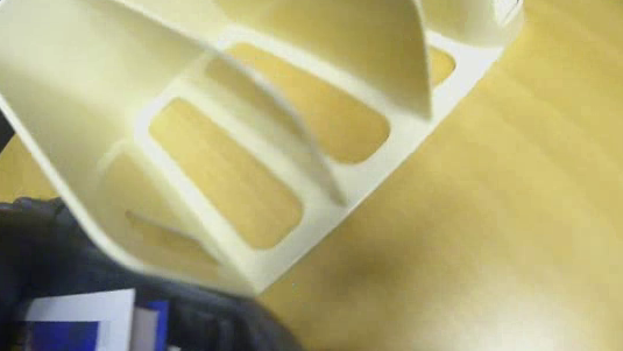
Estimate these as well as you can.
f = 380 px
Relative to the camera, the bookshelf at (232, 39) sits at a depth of 322 millimeters.
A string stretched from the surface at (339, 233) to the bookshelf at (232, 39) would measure 223 millimeters.
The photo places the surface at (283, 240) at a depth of 229 millimeters.
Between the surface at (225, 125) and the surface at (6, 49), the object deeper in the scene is the surface at (225, 125).
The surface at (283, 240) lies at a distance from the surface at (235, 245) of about 35 millimeters.
